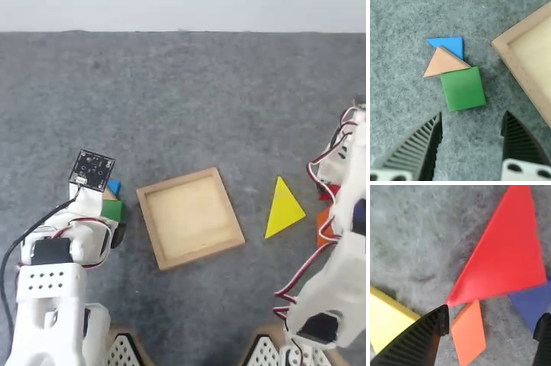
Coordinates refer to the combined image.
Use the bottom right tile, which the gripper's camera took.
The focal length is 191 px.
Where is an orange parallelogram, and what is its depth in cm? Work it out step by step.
Position in the image: (469, 334)
Opposite edges: (452, 337), (484, 332)
Size in the image = sqrt((484 - 452)^2 + (337 - 332)^2) = 32 px
Actual size: about 2.6 cm
Distance from the camera = focal length * actual size / size in the image = 191 * 2.6 / 32 = 15.5 cm
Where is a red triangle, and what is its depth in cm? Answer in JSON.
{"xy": [506, 260], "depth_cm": 12.3}
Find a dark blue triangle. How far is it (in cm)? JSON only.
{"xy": [536, 300], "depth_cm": 13.7}
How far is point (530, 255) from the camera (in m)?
0.121
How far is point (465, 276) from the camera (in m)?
0.129
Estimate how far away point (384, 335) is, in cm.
15.6
